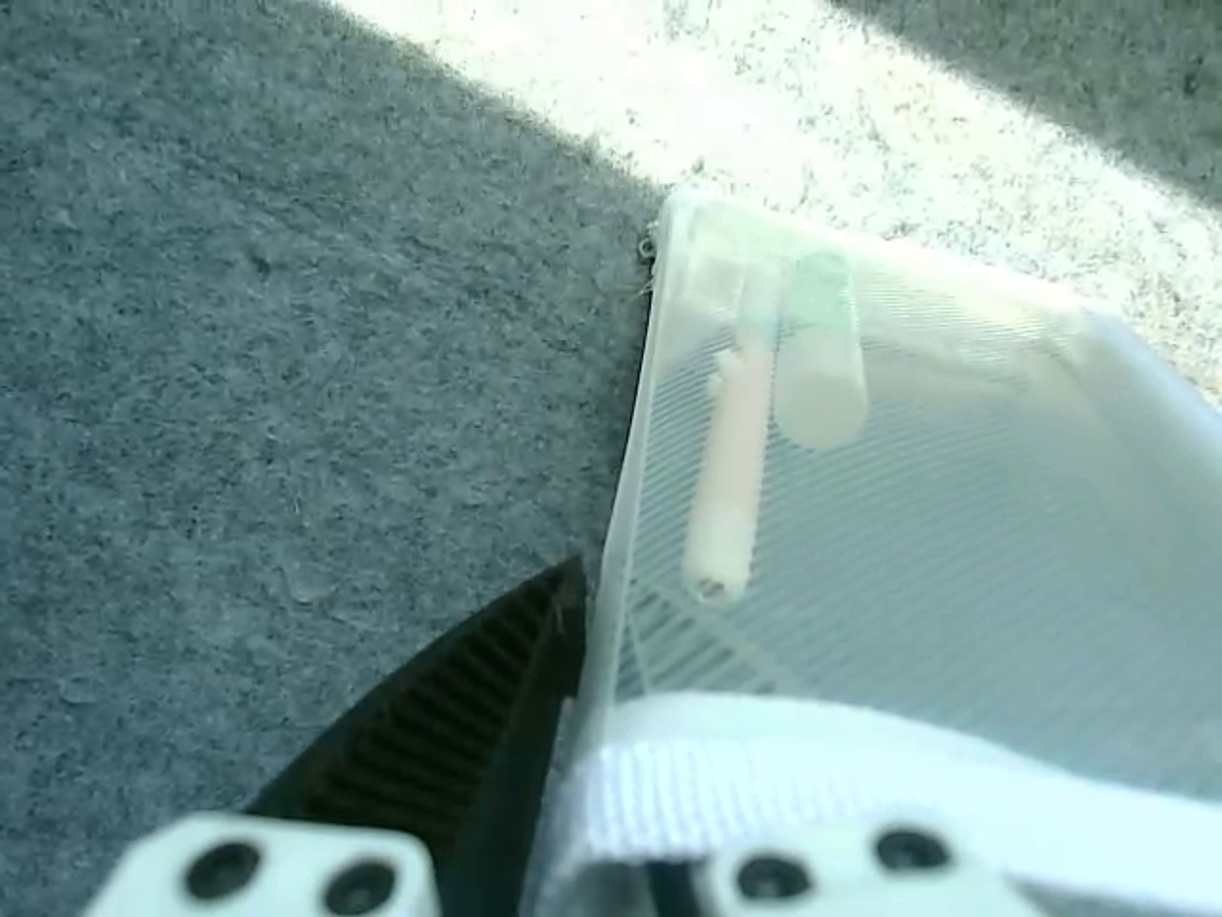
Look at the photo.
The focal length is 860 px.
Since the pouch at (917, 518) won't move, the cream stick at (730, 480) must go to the right in the image to meet it.
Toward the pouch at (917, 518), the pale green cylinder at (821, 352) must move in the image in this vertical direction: down.
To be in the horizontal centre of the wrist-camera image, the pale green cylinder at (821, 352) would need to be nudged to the left.
